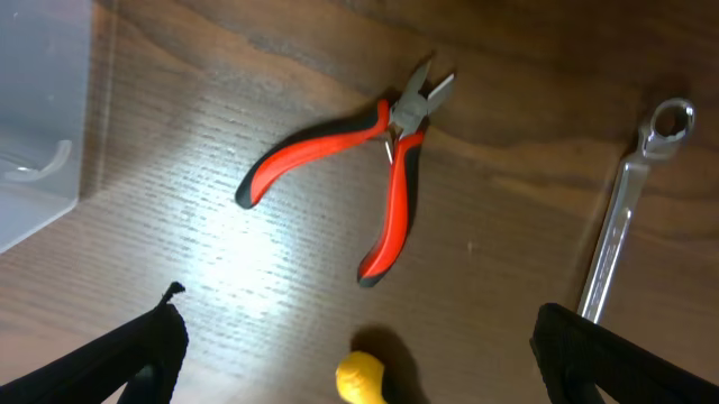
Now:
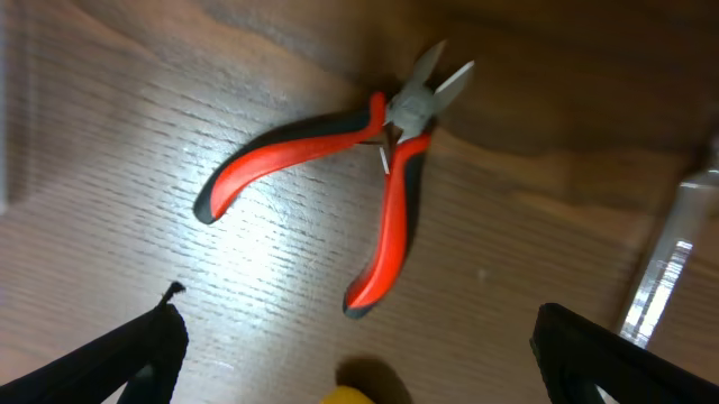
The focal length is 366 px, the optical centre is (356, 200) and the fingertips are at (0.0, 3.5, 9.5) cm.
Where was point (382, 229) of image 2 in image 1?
[388, 211]
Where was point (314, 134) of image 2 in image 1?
[332, 133]
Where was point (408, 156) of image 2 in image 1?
[407, 149]
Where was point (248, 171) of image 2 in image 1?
[281, 163]
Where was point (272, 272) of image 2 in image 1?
[296, 252]
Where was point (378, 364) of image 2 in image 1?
[386, 332]
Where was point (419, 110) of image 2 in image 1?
[415, 112]
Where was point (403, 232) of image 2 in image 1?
[405, 213]
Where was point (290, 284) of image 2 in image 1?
[312, 262]
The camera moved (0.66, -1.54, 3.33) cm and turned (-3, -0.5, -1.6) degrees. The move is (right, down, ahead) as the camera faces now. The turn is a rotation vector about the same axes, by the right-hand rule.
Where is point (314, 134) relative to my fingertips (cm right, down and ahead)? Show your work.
Match in image 1: (332, 133)
Lens distortion: small
Without the rotation = (332, 133) rotated by (3, 0.5, 1.6) degrees = (337, 112)
Parallax in x = 337 - 314 = 23 px
Pixels from centre = 337 - 356 = -19 px
Depth = (focal length × move right - pixels from centre × move ahead) / parallax = (366 × 0.66 - (-19) × 3.33) / 23 = (241.56 - (-63.27)) / 23 = 304.83 / 23 = 13.3 cm
Right of the camera = (x - centre x) × depth / focal length = (314 - 356) × 13.3 / 366 = -1.5 cm
Down from the camera = (y - centre y) × depth / focal length = (134 - 200) × 13.3 / 366 = -2.4 cm
From the fingertips = (right, down, depth) - fingertips = (-1.5, -2.4, 13.3) - (0.0, 3.5, 9.5) = (-1.5, -5.9, 3.8) cm
Between the fingers? no
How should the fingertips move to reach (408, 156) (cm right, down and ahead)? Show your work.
Match in image 1: (407, 149)
Lens distortion: small
Without the rotation = (407, 149) rotated by (3, 0.5, 1.6) degrees = (412, 131)
Parallax in y = 131 - 156 = -25 px
Pixels from centre = 131 - 200 = -69 px
Depth = (focal length × move down - pixels from centre × move ahead) / parallax = (366 × (-1.54) - (-69) × 3.33) / (-25) = (-563.64 - (-229.77)) / (-25) = -333.87 / (-25) = 13.4 cm
Right of the camera = (x - centre x) × depth / focal length = (408 - 356) × 13.4 / 366 = 1.9 cm
Down from the camera = (y - centre y) × depth / focal length = (156 - 200) × 13.4 / 366 = -1.6 cm
From the fingertips = (right, down, depth) - fingertips = (1.9, -1.6, 13.4) - (0.0, 3.5, 9.5) = (1.9, -5.1, 3.9) cm
Between the fingers? no
